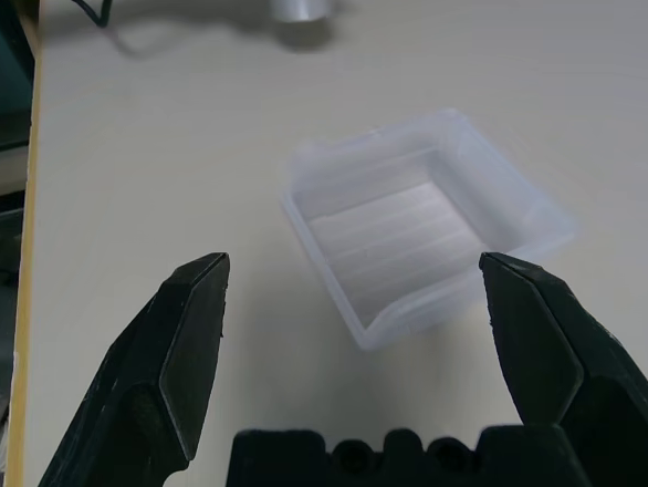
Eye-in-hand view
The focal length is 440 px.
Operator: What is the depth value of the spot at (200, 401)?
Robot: 3.8 in
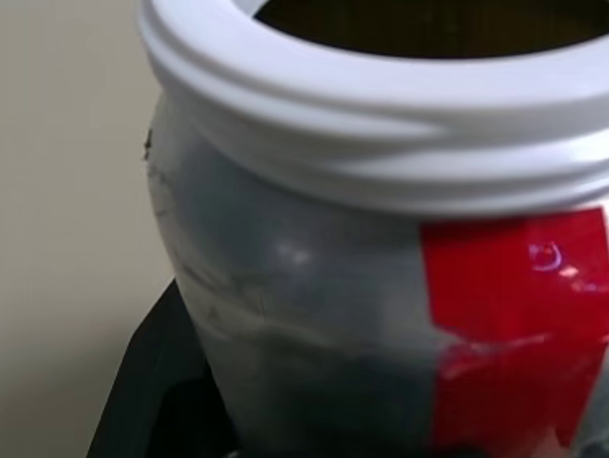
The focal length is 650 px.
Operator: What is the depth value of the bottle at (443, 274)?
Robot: 2.3 in
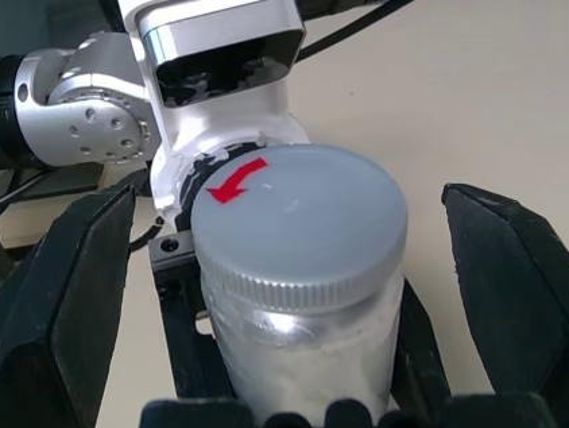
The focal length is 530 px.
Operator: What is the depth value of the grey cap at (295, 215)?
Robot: 4.7 in
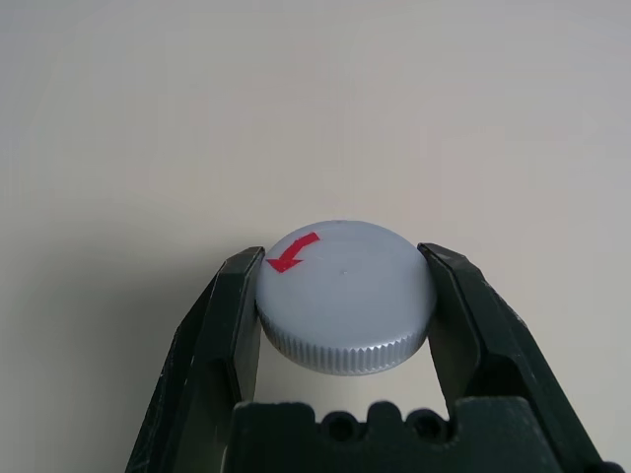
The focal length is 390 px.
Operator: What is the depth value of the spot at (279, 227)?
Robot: 8.4 in
